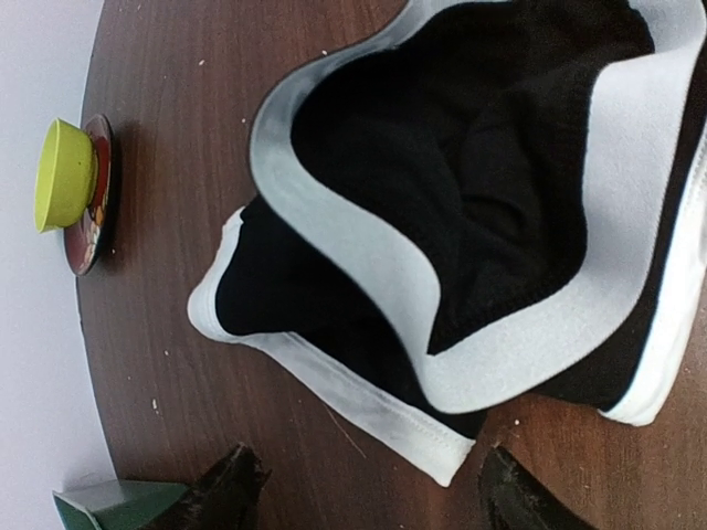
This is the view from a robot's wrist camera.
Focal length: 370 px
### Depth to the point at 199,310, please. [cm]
That's 14.3 centimeters.

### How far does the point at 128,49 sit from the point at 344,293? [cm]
Close to 38.5 centimeters.

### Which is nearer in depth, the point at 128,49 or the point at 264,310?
The point at 264,310.

